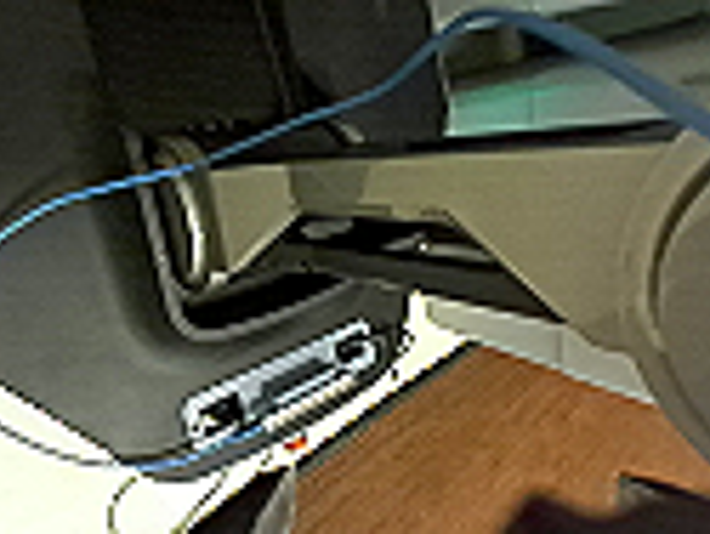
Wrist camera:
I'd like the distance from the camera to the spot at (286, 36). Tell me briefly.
The spot at (286, 36) sits about 20.6 inches away.
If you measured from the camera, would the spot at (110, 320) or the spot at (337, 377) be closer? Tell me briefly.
Looks like the spot at (110, 320).
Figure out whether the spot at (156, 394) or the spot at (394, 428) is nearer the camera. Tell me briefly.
The spot at (156, 394), I think.
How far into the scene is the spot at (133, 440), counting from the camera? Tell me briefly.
Somewhere near 16.8 inches.
